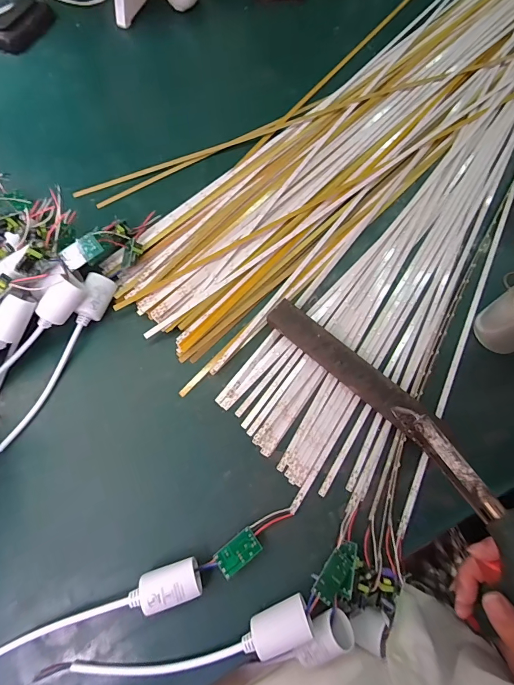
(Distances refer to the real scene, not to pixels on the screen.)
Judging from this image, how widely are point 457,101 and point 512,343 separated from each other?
0.396 metres

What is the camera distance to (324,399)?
0.370m

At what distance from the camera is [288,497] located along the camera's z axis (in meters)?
0.339

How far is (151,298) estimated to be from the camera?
39.8cm

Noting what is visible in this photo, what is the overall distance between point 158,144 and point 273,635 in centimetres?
56.6

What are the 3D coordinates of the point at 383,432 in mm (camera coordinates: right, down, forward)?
(124, 87, 356)

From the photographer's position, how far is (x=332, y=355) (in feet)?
1.205

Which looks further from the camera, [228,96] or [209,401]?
[228,96]

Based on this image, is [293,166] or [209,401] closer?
[209,401]

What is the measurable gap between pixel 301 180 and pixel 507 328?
0.287 m

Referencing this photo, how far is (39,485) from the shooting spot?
1.126 ft

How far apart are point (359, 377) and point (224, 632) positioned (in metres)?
0.238

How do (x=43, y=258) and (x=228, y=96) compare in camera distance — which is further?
(x=228, y=96)

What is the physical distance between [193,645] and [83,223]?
16.95 inches

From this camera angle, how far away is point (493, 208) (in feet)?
1.464

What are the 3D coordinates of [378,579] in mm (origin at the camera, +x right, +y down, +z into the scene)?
(103, 199, 316)

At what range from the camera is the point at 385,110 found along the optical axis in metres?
0.498

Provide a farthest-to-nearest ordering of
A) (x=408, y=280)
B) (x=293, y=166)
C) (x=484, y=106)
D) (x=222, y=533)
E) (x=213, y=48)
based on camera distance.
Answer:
(x=213, y=48) > (x=484, y=106) > (x=293, y=166) > (x=408, y=280) > (x=222, y=533)

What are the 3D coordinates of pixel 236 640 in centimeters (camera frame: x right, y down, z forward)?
(-1.5, 23.2, 29.9)

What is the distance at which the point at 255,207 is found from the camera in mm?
438

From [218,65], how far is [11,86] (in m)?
0.307

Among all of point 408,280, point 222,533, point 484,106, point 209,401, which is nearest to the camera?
point 222,533

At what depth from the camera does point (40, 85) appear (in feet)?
1.777
